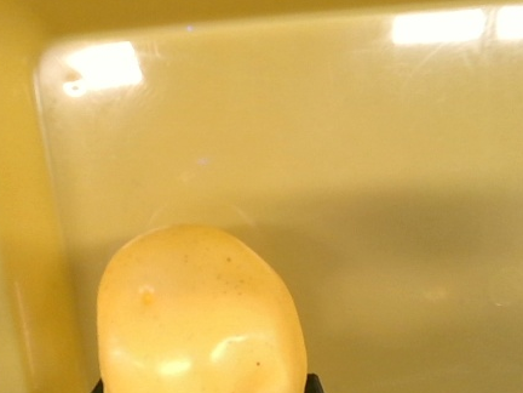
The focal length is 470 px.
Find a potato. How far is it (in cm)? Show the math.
Position in the image: (202, 349)
Opposite edges: (102, 376), (305, 376)
Size in pixels = 305 - 102 = 203 px
True size ≈ 5.5 cm
Depth = focal length · true size / size in pixels = 470 · 5.5 / 203 = 12.7 cm
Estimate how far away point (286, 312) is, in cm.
13.5
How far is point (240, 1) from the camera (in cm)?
15.5
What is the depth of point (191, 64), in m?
0.167
